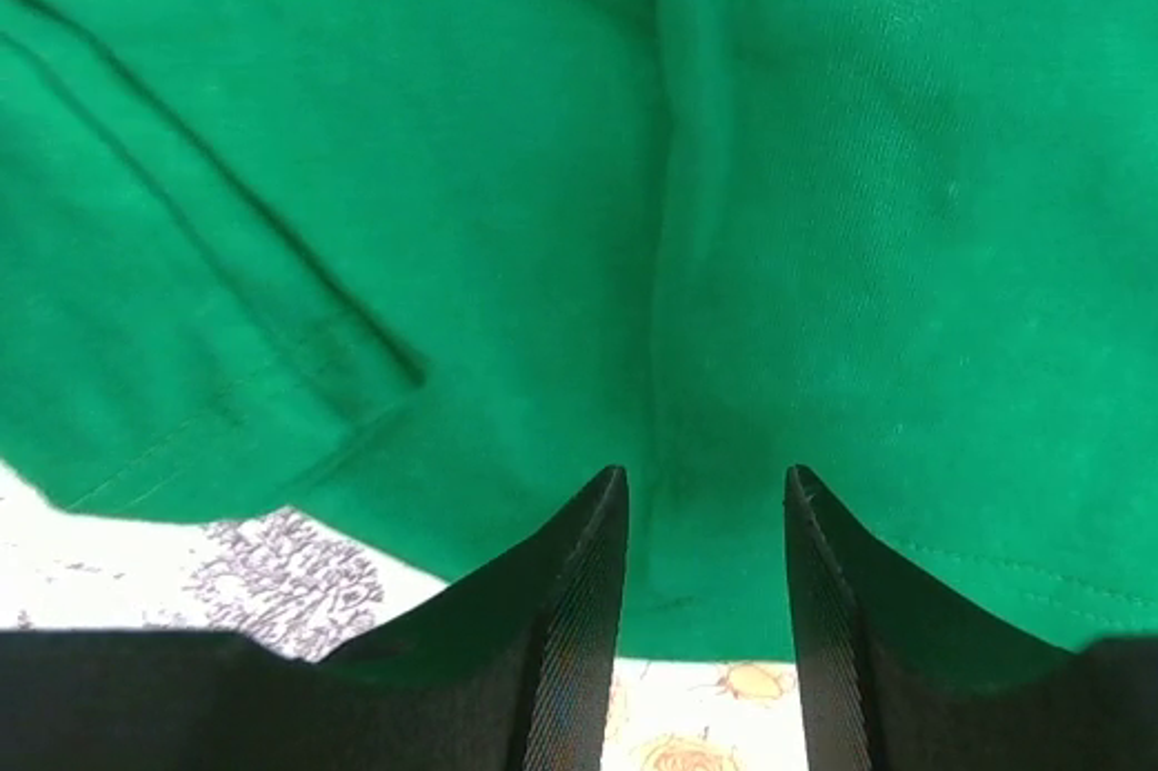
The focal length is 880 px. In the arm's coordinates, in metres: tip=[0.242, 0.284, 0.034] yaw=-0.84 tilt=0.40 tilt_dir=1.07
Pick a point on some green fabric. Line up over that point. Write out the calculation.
Green fabric: at (456, 172)
Going straight down, the gripper lands at: (714, 445)
Offset right in the image ≈ -0.044 m
Offset up in the image ≈ 0.049 m
Image right, in the arm's axes = (cos(yaw), sin(yaw)) = (cos(-0.84), sin(-0.84)) = (0.667, -0.745)
Image up, in the arm's axes = (-sin(yaw), cos(yaw)) = (0.745, 0.667)
Move = offset right · image right + offset up · image up = -0.044 · (0.667, -0.745) + 0.049 · (0.745, 0.667) = (0.007, 0.065) m
Target = tip + move = (0.242, 0.284) + (0.007, 0.065) = (0.249, 0.349) m
Distance to move = √(0.007² + 0.065²) = 0.065 m
Lined up to begin with (within 0.02 m)? 0.065 ≥ 0.02, so no
